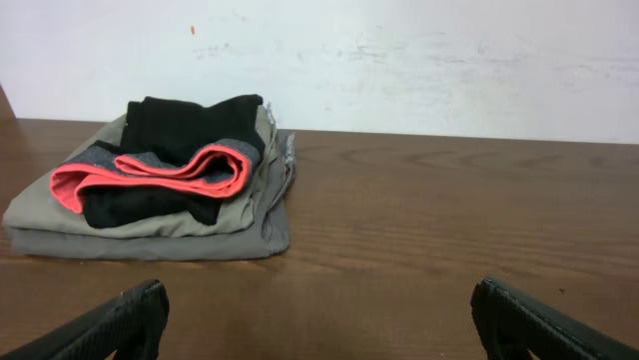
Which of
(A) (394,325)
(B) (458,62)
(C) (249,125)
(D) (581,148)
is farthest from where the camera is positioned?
(D) (581,148)

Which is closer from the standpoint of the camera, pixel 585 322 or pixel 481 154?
pixel 585 322

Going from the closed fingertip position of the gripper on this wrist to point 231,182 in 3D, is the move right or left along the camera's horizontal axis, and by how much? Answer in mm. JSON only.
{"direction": "left", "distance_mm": 82}

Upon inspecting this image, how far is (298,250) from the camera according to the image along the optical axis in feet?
1.118

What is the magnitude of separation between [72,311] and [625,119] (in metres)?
0.891

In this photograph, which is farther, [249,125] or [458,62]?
[458,62]

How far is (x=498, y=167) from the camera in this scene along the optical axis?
527mm

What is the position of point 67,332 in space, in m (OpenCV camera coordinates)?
(-0.050, 0.030, 0.063)

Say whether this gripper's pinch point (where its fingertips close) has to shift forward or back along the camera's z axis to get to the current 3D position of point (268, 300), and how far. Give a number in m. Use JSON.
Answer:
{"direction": "forward", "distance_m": 0.191}

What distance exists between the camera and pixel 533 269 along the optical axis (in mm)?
335

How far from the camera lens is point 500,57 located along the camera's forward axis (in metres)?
0.552

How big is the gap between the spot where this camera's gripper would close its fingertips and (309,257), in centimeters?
24.2

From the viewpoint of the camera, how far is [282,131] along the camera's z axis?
61.3 centimetres

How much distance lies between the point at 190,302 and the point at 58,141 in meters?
0.435

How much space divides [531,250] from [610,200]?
0.209 metres

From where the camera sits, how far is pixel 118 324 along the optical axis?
72mm

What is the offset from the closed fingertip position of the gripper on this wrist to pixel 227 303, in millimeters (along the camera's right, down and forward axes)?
(-82, 73, 186)

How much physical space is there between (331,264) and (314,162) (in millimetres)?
214

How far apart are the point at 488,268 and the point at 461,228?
0.209ft

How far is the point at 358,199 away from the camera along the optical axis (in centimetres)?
42.7

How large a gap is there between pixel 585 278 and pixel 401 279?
192 mm

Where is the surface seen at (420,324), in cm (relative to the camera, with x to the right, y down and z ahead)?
(8.3, 12.2, 27.3)

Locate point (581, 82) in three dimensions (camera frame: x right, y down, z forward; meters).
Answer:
(0.466, -0.176, 0.576)

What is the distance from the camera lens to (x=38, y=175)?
0.438 m

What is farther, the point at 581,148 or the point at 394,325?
the point at 581,148

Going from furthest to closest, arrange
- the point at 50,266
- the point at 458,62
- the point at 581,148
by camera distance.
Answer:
1. the point at 581,148
2. the point at 458,62
3. the point at 50,266

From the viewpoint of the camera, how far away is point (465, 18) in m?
0.519
